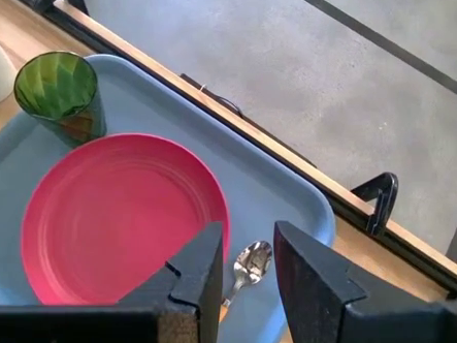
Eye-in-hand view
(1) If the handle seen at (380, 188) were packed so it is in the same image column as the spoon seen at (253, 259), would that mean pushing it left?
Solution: Yes
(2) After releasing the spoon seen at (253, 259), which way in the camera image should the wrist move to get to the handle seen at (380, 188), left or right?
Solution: Right
